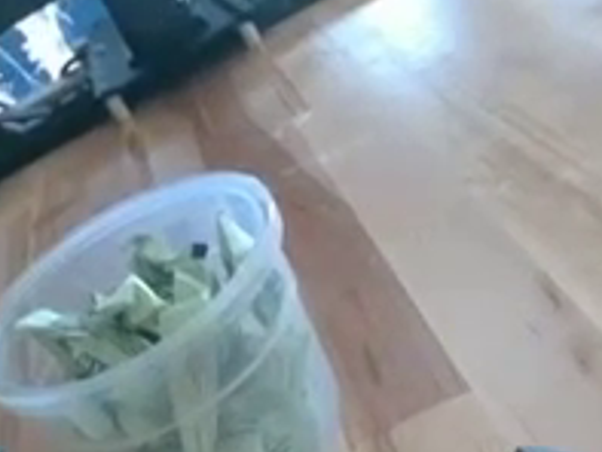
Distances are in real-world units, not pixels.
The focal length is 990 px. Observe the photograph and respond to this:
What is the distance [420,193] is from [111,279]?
167 mm

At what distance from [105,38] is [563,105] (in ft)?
1.36

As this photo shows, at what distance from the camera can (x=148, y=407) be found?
262 mm

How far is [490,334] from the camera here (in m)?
0.35

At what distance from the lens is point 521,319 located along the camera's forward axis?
0.35m

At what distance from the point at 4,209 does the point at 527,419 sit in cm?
46.0

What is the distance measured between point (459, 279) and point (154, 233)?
12.2 cm

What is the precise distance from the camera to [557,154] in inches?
16.73

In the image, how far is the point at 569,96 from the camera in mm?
459

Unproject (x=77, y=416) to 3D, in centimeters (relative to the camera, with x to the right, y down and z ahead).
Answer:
(-6.1, 5.2, 26.5)

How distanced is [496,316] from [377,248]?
0.265 feet

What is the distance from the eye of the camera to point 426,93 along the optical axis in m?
0.53

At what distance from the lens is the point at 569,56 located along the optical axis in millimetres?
492

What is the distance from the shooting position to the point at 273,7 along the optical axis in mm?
740

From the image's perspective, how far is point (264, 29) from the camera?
738 millimetres

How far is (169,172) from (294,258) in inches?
6.73

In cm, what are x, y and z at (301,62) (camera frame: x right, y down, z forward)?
(-0.2, -10.3, 64.9)

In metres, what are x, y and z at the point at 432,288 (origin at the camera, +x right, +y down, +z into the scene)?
(0.048, 0.024, 0.384)
